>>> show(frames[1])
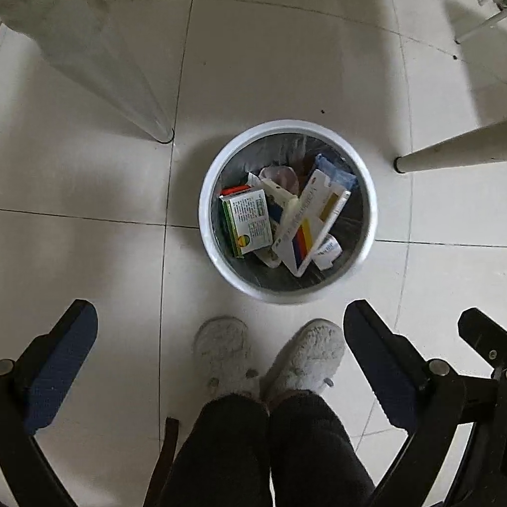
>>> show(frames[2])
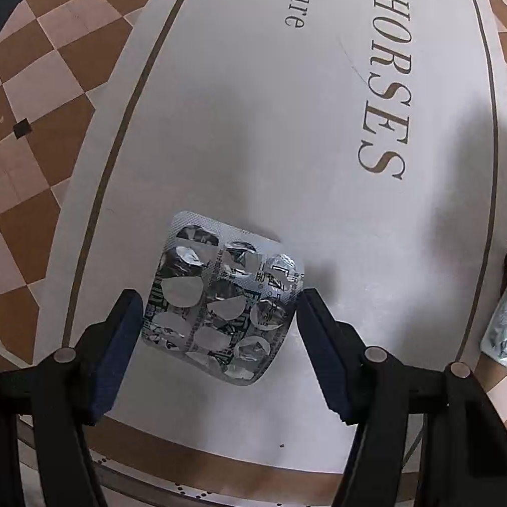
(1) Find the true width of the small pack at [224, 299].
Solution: Something like 5.3 centimeters.
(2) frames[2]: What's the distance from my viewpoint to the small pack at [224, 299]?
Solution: Maybe 10.7 centimeters.
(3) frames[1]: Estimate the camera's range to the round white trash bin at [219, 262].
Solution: Depth: 39.5 centimeters.
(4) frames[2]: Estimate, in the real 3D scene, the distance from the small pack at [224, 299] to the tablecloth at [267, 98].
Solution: Approximately 10.3 centimeters.
